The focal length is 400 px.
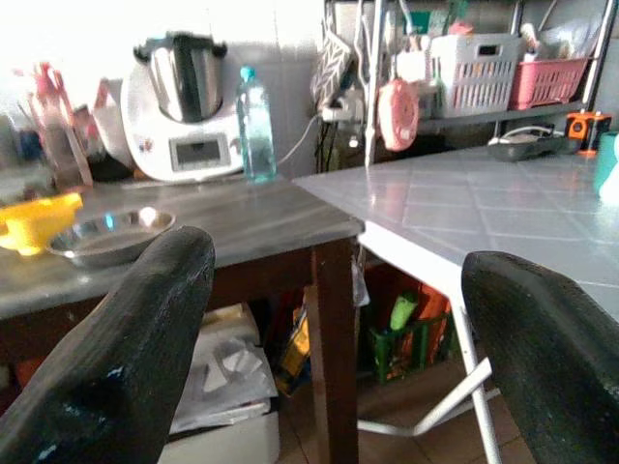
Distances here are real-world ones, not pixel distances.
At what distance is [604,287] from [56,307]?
58.1cm

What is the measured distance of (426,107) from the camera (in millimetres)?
993

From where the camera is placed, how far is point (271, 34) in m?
1.16

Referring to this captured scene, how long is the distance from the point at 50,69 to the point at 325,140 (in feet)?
2.26

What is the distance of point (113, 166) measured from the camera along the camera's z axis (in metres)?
0.97

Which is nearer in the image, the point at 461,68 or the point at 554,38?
the point at 461,68

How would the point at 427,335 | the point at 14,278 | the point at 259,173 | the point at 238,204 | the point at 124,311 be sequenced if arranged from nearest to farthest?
1. the point at 124,311
2. the point at 14,278
3. the point at 238,204
4. the point at 259,173
5. the point at 427,335

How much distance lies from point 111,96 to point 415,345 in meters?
1.09

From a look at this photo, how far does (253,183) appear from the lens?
2.792ft

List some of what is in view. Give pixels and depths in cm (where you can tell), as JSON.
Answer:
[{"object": "white kitchen machine", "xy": [181, 106], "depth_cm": 88.0}, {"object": "clear water bottle", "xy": [256, 127]}]

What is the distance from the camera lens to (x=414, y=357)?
3.843 ft

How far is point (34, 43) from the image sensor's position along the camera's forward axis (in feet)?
3.10

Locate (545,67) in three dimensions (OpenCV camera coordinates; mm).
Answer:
(644, -445, 1066)

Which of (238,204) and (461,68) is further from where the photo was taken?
(461,68)

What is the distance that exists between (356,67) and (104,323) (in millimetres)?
1079

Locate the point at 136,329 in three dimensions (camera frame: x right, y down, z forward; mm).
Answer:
(-27, 16, 62)

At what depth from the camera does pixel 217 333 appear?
1.07 metres

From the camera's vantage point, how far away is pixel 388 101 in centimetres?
85.2
